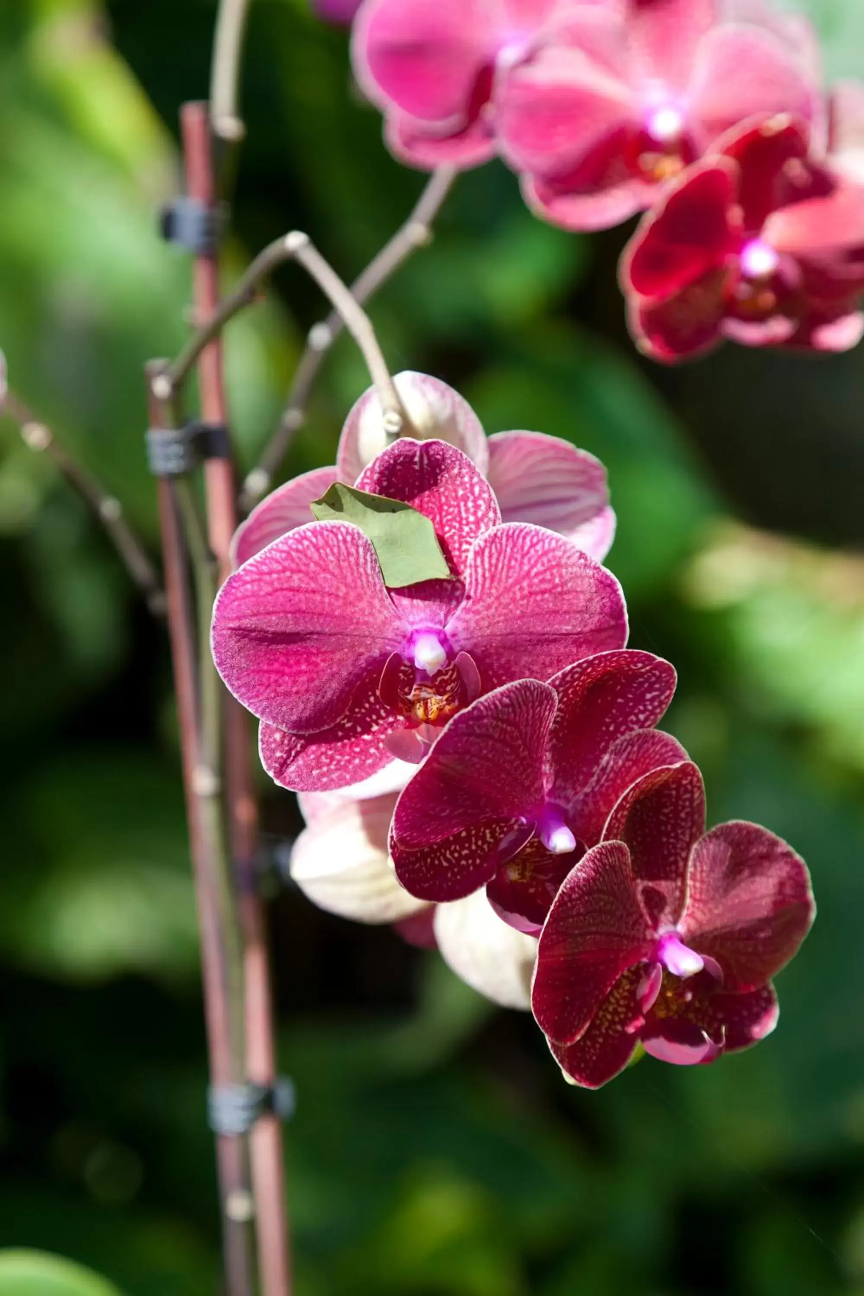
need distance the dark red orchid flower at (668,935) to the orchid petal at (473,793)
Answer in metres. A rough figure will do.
~0.05 m
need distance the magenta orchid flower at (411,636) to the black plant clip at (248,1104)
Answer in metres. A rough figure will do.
~0.17 m
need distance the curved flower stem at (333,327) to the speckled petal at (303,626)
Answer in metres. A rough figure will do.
~0.15 m
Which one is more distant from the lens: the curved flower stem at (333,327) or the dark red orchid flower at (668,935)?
I'd go with the curved flower stem.
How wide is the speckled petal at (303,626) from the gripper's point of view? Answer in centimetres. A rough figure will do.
I'd estimate 4 cm.
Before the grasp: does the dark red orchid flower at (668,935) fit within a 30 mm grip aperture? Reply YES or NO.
NO
